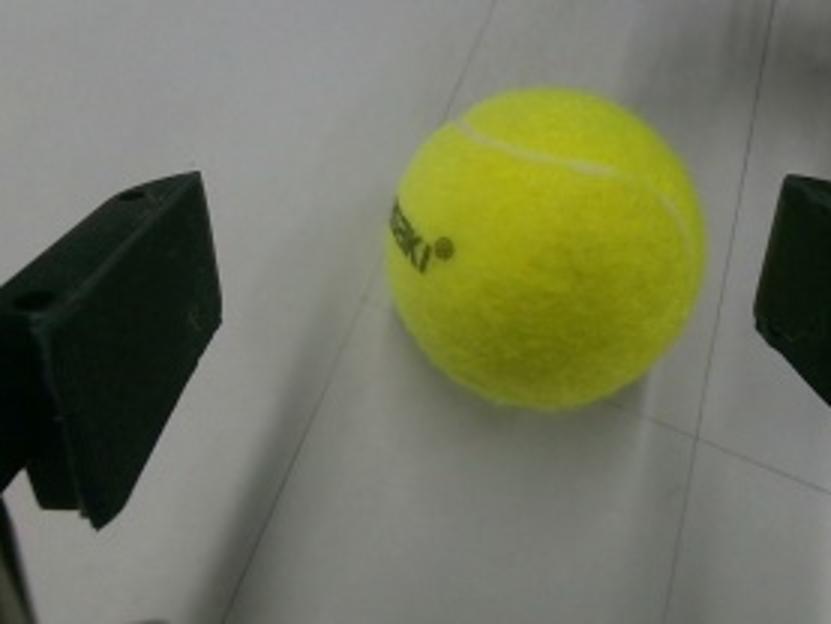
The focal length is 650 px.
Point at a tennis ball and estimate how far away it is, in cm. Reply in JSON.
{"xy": [547, 238], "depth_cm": 11.2}
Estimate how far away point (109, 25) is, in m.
0.181
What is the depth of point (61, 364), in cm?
6.5
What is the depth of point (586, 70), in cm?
21.1
